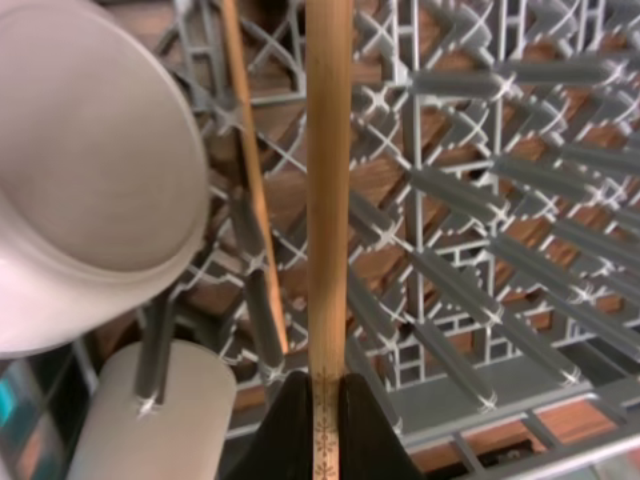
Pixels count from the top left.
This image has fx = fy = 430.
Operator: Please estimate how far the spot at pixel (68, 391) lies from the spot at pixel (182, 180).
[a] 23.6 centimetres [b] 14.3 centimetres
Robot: b
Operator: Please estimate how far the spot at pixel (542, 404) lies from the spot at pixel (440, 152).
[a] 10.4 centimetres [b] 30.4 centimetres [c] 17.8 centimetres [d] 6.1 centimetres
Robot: c
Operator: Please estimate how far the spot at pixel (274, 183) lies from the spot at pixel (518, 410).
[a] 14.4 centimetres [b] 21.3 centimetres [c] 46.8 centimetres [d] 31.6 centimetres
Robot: b
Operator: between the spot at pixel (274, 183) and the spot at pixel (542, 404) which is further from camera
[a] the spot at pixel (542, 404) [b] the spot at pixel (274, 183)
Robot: a
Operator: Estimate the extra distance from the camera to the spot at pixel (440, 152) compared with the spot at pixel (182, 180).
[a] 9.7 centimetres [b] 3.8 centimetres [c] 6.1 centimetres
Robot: a
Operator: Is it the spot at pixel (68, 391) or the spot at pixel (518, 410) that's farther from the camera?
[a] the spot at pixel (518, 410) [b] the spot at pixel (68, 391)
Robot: a
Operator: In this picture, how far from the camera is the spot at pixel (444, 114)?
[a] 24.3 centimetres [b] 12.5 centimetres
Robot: a
